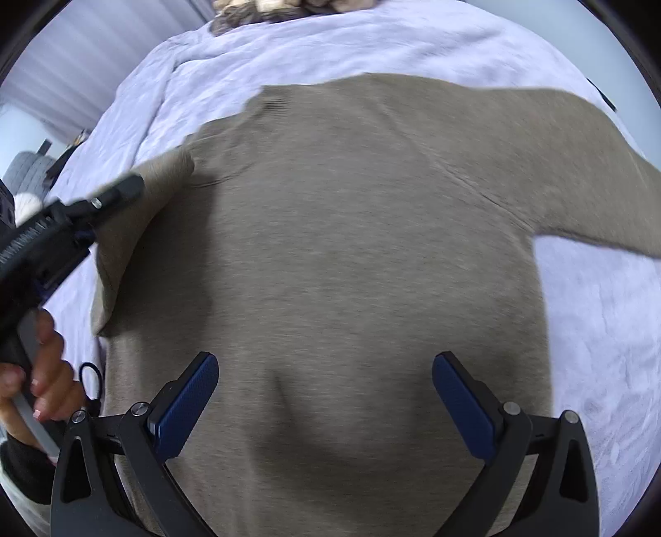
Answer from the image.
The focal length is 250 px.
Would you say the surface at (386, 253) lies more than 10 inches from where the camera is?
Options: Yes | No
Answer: No
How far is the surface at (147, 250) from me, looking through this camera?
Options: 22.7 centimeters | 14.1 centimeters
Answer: 22.7 centimeters
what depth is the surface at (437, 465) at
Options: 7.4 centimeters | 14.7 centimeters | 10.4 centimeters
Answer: 10.4 centimeters
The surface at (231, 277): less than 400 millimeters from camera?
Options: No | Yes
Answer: Yes
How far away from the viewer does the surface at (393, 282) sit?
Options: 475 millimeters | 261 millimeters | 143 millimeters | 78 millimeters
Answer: 143 millimeters
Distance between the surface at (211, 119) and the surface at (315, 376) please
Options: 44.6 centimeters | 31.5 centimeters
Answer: 31.5 centimeters
